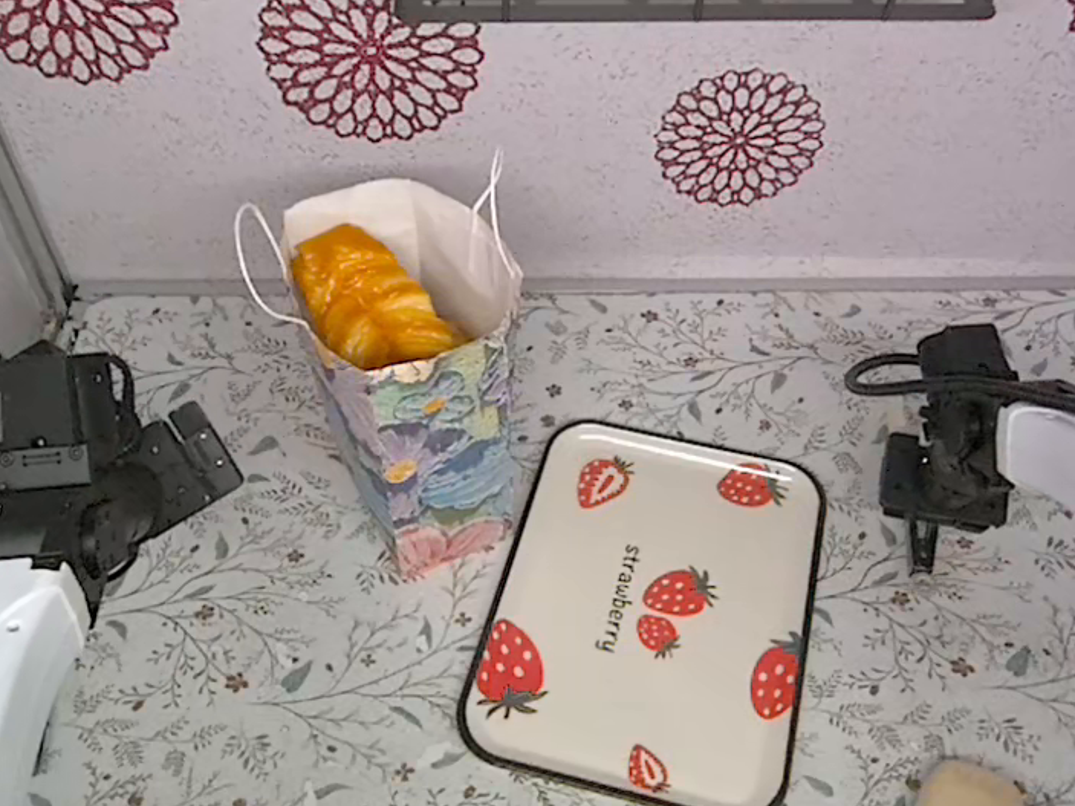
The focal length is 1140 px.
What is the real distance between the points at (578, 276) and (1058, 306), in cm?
52.2
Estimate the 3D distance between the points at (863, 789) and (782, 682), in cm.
10.2
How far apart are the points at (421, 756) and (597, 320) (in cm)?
50.3
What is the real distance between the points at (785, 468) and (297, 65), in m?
0.600
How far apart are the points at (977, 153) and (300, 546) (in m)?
0.778
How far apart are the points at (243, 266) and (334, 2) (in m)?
0.354
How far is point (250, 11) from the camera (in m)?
1.029
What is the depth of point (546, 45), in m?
1.061
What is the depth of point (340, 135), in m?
1.137
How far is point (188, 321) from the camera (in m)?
1.219
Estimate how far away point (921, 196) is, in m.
1.204
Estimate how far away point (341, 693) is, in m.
0.949
